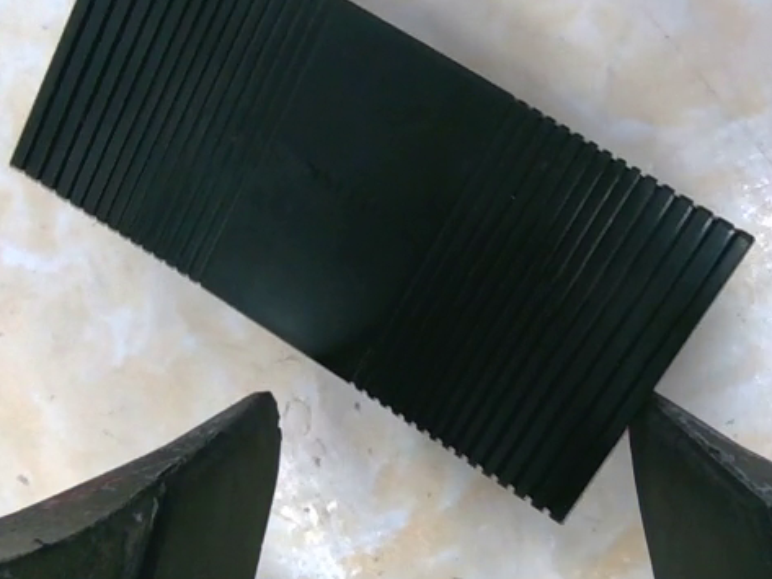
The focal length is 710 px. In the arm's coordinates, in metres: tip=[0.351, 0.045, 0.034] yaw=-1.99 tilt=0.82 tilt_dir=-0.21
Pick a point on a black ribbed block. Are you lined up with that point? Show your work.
Black ribbed block: at (377, 247)
Where the gripper would land if lowered vertically: (455, 405)
Gap right in the picture: about -0.013 m
Gap up in the picture: about 0.034 m
Picture right, in the arm's axes = (cos(yaw), sin(yaw)) = (cos(-1.99), sin(-1.99)) = (-0.407, -0.913)
Picture up, in the arm's axes = (-sin(yaw), cos(yaw)) = (0.913, -0.407)
Move = gap right * picture right + gap up * picture up = -0.013 * (-0.407, -0.913) + 0.034 * (0.913, -0.407) = (0.036, -0.002) m
Goal = tip + move = (0.351, 0.045) + (0.036, -0.002) = (0.387, 0.043) m
Distance to move = sqrt(0.036^2 + (-0.002)^2) = 0.036 m
Lined up (within 0.02 m)? 0.036 >= 0.02, so no
